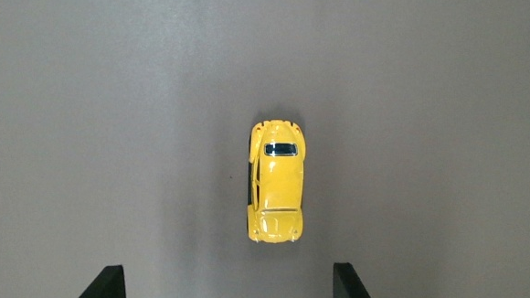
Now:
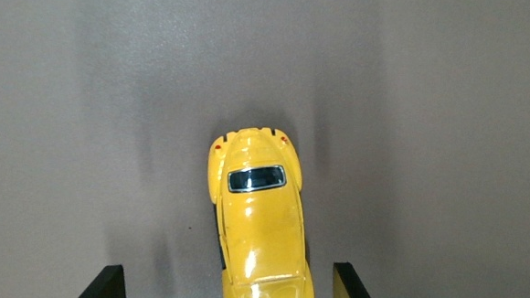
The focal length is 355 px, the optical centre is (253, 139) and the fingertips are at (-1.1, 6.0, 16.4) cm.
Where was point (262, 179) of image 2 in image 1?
[283, 150]
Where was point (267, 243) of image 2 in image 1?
[281, 188]
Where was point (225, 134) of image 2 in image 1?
[262, 122]
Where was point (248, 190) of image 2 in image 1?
[274, 155]
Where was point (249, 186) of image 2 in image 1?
[275, 153]
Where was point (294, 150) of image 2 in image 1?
[303, 136]
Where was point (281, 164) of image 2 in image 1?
[295, 143]
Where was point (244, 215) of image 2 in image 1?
[270, 170]
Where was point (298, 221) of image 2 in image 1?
[300, 178]
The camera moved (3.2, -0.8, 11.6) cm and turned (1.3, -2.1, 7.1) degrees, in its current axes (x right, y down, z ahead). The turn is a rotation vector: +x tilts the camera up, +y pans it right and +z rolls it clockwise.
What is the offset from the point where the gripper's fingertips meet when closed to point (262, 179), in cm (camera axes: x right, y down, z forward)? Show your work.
Match in image 1: (283, 150)
Lens distortion: small
Corrected for the turn = (283, 150) rotated by (-1.3, 2.1, -7.1) degrees = (298, 153)
Parallax in x = 298 - 262 = 36 px
Pixels from centre = 298 - 253 = 45 px
Depth = (focal length * move right - pixels from centre * move ahead) / parallax = (355 * 3.2 - 45 * 11.6) / 36 = (1136 - 522) / 36 = 614 / 36 = 17.1 cm
Right of the camera = (x - centre x) * depth / focal length = (262 - 253) * 17.1 / 355 = 0.4 cm
Down from the camera = (y - centre y) * depth / focal length = (179 - 139) * 17.1 / 355 = 1.9 cm
From the fingertips = (right, down, depth) - fingertips = (0.4, 1.9, 17.1) - (-1.1, 6.0, 16.4) = (1.5, -4.1, 0.7) cm
Is that point where the fingertips would close? no
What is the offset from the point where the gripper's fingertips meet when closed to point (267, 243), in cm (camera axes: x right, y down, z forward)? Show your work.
Match in image 1: (281, 188)
Lens distortion: small
Corrected for the turn = (281, 188) rotated by (-1.3, 2.1, -7.1) degrees = (301, 192)
Parallax in y = 192 - 243 = -51 px
Pixels from centre = 192 - 139 = 53 px
Depth = (focal length * move down - pixels from centre * move ahead) / parallax = (355 * (-0.8) - 53 * 11.6) / (-51) = (-284 - 614.8) / (-51) = -898.8 / (-51) = 17.6 cm
Right of the camera = (x - centre x) * depth / focal length = (267 - 253) * 17.6 / 355 = 0.7 cm
Down from the camera = (y - centre y) * depth / focal length = (243 - 139) * 17.6 / 355 = 5.2 cm
From the fingertips = (right, down, depth) - fingertips = (0.7, 5.2, 17.6) - (-1.1, 6.0, 16.4) = (1.8, -0.8, 1.2) cm
Is that point where the fingertips would close? maybe
